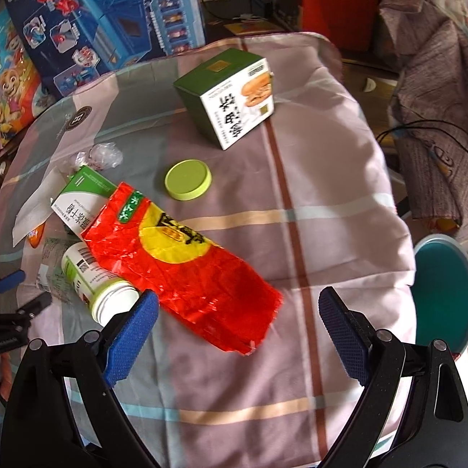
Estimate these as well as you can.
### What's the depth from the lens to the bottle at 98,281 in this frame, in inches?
7

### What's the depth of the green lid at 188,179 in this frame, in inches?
10

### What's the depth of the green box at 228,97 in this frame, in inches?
8

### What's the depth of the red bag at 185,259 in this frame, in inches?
8

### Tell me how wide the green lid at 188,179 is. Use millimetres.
57

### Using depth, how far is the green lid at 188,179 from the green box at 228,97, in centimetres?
11

